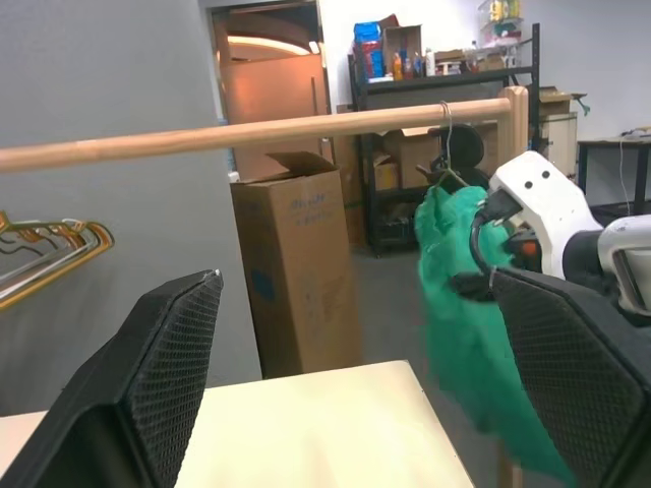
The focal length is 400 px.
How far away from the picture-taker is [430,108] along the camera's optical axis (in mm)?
471

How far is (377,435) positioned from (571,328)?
0.36 meters

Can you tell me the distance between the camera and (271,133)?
1.544ft

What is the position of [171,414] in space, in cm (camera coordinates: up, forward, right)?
(-3.0, 7.0, -2.7)

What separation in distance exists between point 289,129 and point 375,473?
365 millimetres

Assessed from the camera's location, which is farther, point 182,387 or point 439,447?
point 439,447

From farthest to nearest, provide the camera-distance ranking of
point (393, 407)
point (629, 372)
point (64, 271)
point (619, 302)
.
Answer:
point (64, 271)
point (393, 407)
point (619, 302)
point (629, 372)

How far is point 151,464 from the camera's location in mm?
63

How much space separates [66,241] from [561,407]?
634 mm

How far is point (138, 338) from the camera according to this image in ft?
0.22

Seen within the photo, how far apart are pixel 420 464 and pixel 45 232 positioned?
525mm

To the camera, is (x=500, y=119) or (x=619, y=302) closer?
(x=619, y=302)

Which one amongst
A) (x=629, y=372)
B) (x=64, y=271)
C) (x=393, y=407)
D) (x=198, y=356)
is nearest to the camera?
(x=629, y=372)

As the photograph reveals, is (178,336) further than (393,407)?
No

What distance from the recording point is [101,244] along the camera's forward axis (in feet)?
1.90

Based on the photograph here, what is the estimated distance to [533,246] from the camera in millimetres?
284

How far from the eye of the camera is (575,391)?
0.232 feet

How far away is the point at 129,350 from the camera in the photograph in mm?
64

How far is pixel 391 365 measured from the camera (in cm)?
50.4

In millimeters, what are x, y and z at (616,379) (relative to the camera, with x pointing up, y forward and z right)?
(-21, 61, 45)

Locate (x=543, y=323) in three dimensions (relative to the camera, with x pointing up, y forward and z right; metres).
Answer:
(-0.016, 0.079, 0.044)

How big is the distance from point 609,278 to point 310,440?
295 millimetres

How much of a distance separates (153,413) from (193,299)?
0.085 ft
